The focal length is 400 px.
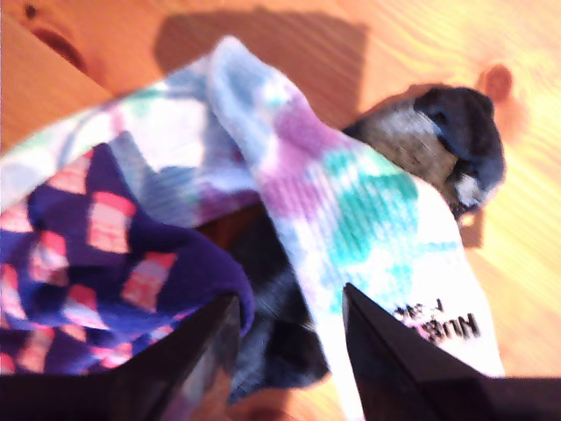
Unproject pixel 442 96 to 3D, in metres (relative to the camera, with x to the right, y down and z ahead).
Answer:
(0.064, -0.047, 0.164)

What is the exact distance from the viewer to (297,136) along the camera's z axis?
0.156 m

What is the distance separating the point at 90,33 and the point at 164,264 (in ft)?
0.408

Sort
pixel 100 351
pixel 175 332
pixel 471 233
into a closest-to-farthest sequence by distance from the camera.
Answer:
1. pixel 175 332
2. pixel 100 351
3. pixel 471 233

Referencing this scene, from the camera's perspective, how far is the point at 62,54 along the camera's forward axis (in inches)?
7.60

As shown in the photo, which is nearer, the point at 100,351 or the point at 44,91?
the point at 100,351

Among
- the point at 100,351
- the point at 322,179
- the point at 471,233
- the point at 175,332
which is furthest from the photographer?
the point at 471,233

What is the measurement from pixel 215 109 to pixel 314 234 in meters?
0.069

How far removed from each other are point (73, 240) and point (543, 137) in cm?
20.8

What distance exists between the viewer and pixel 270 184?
5.84 inches

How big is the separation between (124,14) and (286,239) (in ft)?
0.448

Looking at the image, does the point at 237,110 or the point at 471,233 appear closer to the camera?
the point at 237,110

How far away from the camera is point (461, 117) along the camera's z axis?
0.161 m

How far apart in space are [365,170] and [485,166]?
0.051 metres

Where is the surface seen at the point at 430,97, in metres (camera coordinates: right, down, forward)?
(0.060, -0.047, 0.165)

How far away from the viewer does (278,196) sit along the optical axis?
14.6 centimetres

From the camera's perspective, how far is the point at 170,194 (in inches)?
6.79

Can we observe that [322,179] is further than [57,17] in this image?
No

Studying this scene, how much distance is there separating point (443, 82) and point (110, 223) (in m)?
0.158

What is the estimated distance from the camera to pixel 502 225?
0.186 metres

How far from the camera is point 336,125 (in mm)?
187

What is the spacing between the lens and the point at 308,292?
0.464 ft

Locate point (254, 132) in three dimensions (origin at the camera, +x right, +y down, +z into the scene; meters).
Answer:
(-0.012, -0.031, 0.159)
